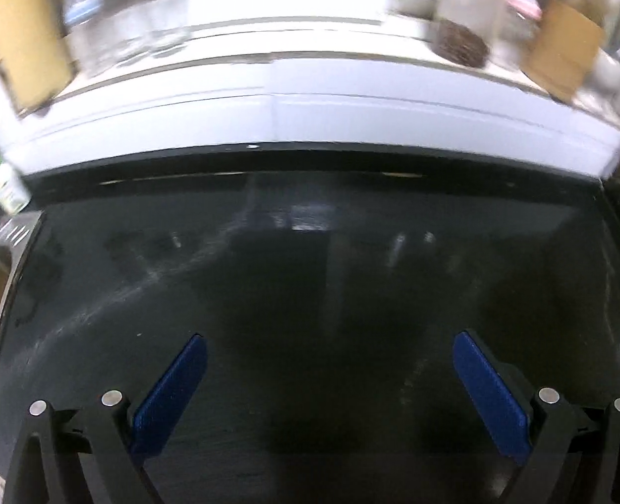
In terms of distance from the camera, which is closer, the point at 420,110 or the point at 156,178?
the point at 420,110

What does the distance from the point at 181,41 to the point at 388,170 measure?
13.52 inches

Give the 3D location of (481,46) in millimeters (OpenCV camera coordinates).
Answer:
(205, -252, 264)

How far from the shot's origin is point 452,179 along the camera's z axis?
0.417 meters

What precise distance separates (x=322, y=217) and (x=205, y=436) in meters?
0.281

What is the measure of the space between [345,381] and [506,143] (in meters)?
0.406

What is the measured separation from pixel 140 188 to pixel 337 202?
29.9 cm

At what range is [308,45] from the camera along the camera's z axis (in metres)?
0.295

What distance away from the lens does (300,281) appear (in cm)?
32.6

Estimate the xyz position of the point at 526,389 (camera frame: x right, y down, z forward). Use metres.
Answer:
(0.059, 0.039, 0.062)

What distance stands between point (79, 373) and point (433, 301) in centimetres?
41.8

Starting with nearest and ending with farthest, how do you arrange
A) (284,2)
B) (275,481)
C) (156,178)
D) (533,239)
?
(275,481) < (284,2) < (533,239) < (156,178)

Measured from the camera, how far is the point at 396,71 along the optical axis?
0.301 meters

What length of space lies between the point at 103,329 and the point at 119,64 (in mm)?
345

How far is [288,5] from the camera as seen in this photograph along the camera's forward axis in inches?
11.79

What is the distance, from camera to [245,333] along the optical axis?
29.4cm

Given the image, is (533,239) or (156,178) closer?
(533,239)

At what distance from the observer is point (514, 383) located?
66 millimetres

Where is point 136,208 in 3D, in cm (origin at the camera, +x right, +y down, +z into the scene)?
(-25.2, -6.1, 38.6)

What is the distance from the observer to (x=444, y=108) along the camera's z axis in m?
0.339

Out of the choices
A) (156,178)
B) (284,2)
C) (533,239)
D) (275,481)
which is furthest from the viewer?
(156,178)

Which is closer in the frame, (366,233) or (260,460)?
(260,460)

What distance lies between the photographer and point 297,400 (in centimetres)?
25.9
